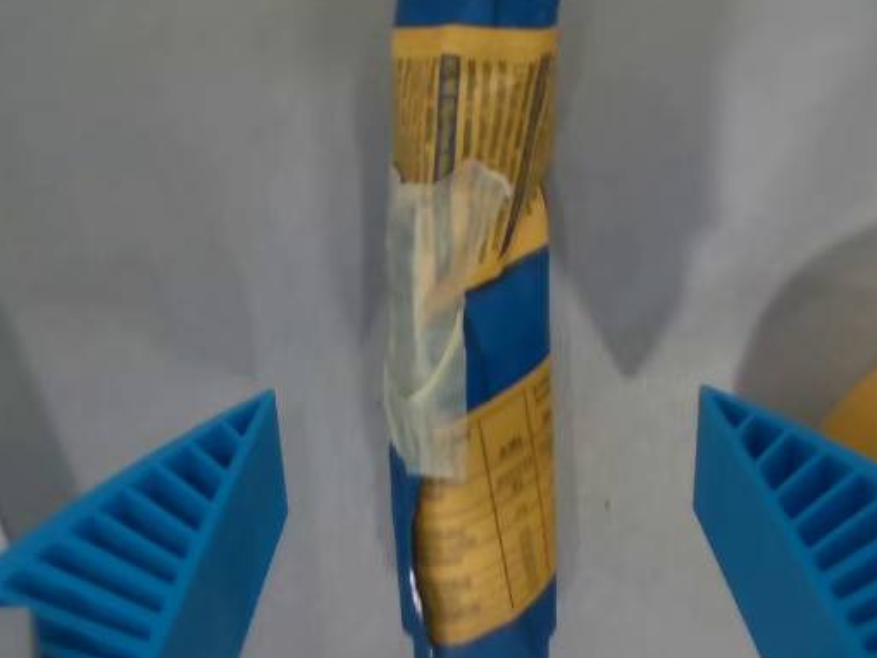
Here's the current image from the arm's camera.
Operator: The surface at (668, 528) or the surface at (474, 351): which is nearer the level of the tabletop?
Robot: The surface at (668, 528).
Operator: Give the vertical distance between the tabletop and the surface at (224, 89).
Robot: 0 millimetres.
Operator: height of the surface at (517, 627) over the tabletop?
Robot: 29 millimetres.
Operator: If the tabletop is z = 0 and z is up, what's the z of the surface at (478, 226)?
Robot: 30 millimetres.
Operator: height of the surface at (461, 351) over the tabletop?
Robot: 33 millimetres.
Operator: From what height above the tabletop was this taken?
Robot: 214 millimetres.
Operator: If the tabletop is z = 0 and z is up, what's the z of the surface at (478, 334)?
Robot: 30 millimetres.
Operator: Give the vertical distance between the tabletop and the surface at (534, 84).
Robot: 33 millimetres.
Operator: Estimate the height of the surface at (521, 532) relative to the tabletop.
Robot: 27 millimetres.
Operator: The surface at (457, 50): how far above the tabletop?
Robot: 35 millimetres.
